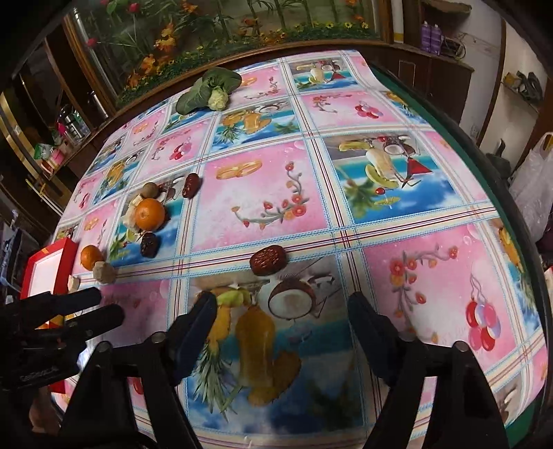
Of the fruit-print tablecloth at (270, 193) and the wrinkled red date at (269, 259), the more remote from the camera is the fruit-print tablecloth.
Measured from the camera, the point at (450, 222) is 14.8 cm away.
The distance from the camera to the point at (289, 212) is 18.5 cm.
